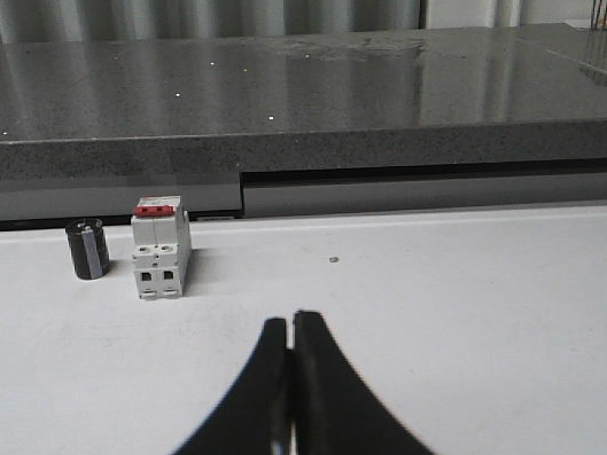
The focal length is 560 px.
The camera is separated from the spot at pixel [146, 400] by 363 millimetres.
The depth of the spot at pixel [80, 315] is 443 millimetres.
The spot at pixel [80, 315] and the spot at pixel [503, 166] are 427 millimetres apart.
